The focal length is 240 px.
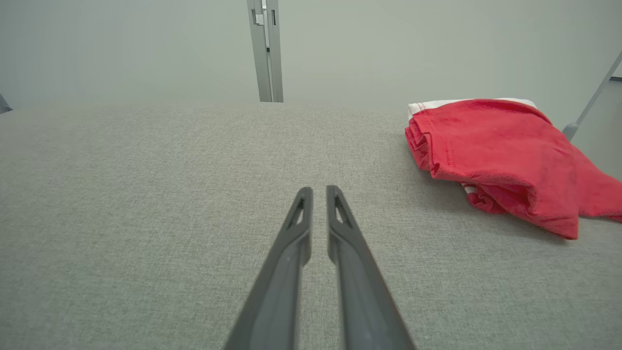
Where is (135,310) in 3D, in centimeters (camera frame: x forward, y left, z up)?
(16.2, 12.2, -9.5)

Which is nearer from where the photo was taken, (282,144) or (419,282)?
(419,282)

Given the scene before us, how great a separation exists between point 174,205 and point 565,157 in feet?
1.27

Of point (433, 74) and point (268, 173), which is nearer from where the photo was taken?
point (268, 173)

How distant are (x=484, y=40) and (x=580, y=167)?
0.53 metres

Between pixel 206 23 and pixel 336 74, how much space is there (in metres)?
0.39

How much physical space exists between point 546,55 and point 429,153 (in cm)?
74.5

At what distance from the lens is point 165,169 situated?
0.27 m

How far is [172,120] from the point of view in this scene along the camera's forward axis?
0.37m

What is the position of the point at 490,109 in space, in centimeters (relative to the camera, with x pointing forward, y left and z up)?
(26.9, -20.5, 7.4)

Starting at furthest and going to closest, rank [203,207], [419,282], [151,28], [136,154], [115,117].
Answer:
[151,28]
[115,117]
[136,154]
[203,207]
[419,282]

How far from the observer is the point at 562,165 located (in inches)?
8.88

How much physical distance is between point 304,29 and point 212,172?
0.55 metres

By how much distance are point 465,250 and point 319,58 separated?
636mm

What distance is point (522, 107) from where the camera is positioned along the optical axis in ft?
0.87

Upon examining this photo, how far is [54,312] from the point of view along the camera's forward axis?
0.525ft

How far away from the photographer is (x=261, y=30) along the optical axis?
25.72 inches

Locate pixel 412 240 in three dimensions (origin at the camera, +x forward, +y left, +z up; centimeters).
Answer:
(20.5, -8.8, -5.7)

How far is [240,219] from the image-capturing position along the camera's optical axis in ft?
0.71

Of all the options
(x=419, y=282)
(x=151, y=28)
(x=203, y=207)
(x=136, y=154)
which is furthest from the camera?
(x=151, y=28)

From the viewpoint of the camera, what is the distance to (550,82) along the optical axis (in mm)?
671

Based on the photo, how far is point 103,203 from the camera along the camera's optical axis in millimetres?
230

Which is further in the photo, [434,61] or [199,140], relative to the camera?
[434,61]
